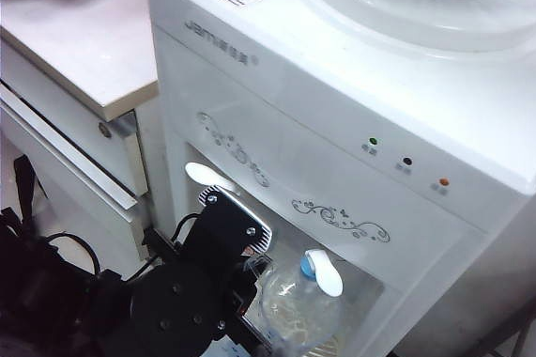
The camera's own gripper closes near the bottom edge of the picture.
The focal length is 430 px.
**How far ahead of the fingertips, in the direction they point, is the vertical switch at (325, 274)? Measure in millimeters.**
199

**For the next grasp on the vertical switch at (325, 274), shift left or shift right?**
right

